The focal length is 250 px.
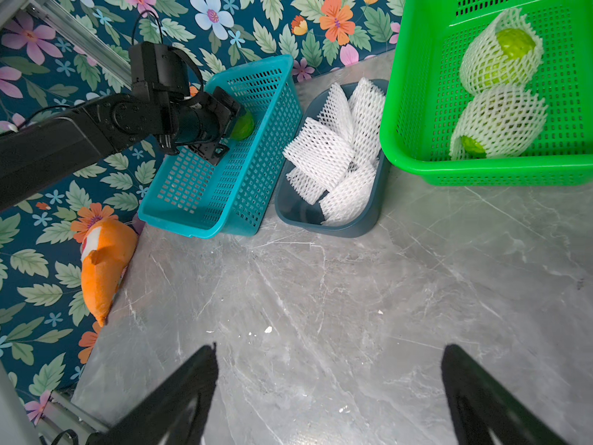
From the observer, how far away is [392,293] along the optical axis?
315 millimetres

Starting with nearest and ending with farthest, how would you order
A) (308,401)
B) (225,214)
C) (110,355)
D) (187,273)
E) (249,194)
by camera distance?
1. (308,401)
2. (225,214)
3. (249,194)
4. (187,273)
5. (110,355)

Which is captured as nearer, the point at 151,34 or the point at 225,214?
the point at 225,214

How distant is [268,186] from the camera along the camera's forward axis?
486 mm

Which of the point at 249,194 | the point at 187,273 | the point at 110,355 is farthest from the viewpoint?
the point at 110,355

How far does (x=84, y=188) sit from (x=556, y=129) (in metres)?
0.96

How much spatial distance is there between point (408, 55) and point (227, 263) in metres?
0.45

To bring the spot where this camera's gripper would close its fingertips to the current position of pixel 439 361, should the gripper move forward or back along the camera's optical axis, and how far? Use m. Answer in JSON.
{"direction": "forward", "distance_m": 0.169}

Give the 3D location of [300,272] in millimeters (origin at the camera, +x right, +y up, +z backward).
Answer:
(10, -75, -404)

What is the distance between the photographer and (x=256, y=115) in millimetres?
634

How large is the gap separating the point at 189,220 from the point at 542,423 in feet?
1.99

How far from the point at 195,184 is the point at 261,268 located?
0.932ft

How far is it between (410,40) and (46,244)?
84.5 centimetres

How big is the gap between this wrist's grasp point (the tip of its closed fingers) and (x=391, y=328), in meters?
0.25

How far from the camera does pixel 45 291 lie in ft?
2.10

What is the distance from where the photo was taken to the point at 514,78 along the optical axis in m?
0.28

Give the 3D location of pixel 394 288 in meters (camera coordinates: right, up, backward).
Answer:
(0.131, -0.081, -0.316)

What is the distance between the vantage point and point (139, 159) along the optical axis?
0.80 meters

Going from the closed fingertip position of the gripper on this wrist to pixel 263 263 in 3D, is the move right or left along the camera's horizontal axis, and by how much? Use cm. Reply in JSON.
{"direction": "left", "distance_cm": 6.6}

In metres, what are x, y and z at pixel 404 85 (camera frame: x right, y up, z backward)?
(0.148, 0.173, -0.320)

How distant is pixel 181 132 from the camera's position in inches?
15.58

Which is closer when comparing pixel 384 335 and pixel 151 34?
pixel 384 335

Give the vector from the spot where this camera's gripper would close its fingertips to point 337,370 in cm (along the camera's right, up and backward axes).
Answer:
(4.3, -12.9, -22.6)

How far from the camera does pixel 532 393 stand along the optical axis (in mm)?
216

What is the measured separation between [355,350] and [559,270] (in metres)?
0.24

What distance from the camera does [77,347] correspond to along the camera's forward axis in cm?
68.8
